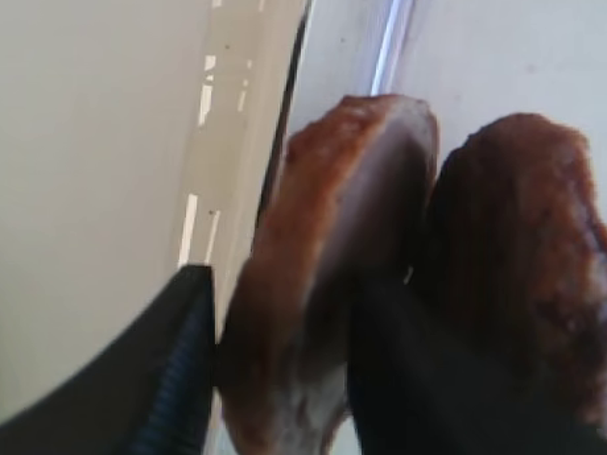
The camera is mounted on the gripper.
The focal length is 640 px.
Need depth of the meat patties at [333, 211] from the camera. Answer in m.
Somewhere near 0.108 meters.
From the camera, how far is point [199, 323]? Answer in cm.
The camera is 10.3 centimeters from point [199, 323].
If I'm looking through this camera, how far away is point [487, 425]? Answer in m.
Depth: 0.071 meters.
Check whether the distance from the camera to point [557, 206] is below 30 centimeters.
yes
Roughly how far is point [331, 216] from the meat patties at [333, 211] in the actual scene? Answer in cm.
Estimated: 0.1 centimeters.
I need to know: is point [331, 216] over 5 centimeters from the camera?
yes
